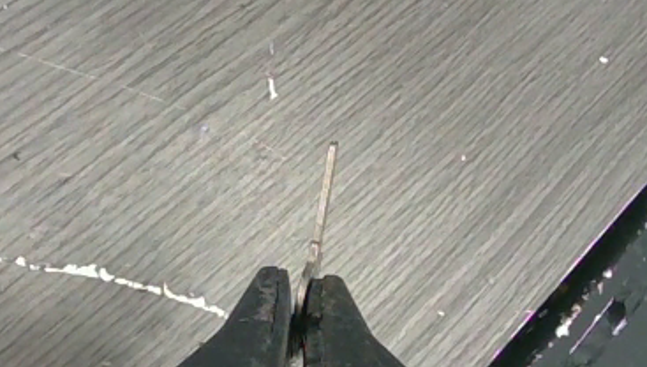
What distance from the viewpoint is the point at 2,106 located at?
0.647ft

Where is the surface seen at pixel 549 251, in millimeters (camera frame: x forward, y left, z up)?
(271, -80, -24)

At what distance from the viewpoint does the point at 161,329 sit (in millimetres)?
206

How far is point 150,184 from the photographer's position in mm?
211

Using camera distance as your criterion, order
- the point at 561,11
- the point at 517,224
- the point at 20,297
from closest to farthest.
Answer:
the point at 20,297, the point at 517,224, the point at 561,11

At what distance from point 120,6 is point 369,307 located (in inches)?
4.56

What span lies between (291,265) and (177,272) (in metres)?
0.035

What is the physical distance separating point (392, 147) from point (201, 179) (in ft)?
0.215

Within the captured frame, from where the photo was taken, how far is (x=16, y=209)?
0.639 ft

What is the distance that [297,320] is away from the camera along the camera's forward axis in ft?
0.384

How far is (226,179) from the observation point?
221 mm

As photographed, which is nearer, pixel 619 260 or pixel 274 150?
pixel 274 150

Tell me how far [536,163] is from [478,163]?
0.026m

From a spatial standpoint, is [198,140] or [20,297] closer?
[20,297]

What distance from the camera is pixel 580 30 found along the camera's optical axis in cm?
29.5

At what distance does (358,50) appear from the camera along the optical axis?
249 millimetres

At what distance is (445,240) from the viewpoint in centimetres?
25.2

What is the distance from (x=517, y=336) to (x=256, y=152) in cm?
11.2

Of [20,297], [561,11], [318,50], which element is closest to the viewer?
[20,297]

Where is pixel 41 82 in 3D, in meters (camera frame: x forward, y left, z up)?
(0.202, 0.076, 0.027)

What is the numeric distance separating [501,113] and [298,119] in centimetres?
7.9

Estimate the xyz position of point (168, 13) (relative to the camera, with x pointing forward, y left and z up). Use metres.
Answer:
(0.222, 0.045, 0.049)

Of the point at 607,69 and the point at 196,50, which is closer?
the point at 196,50
